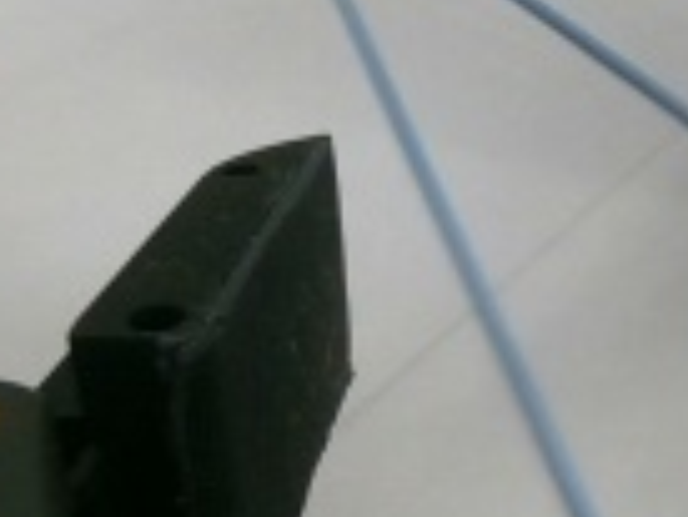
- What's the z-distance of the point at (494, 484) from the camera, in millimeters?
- approximately 273 mm
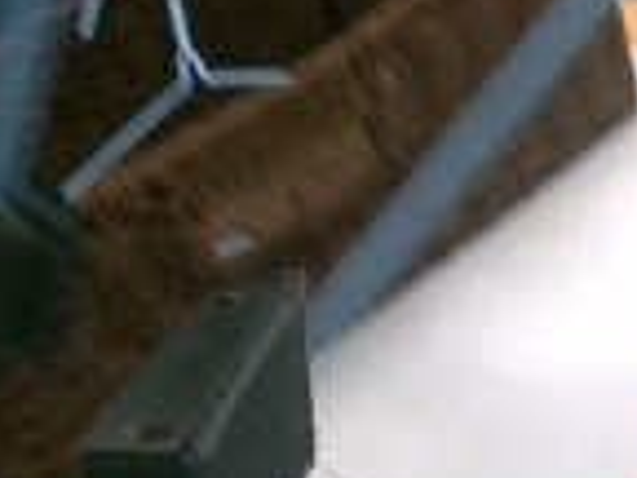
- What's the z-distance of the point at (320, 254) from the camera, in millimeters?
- approximately 394 mm
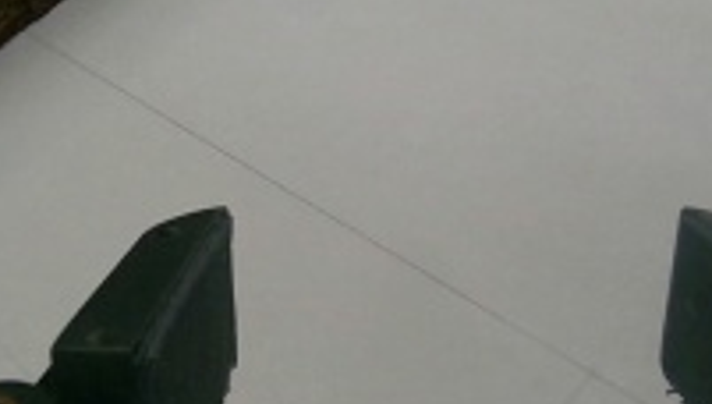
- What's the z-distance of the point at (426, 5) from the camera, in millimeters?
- approximately 288 mm
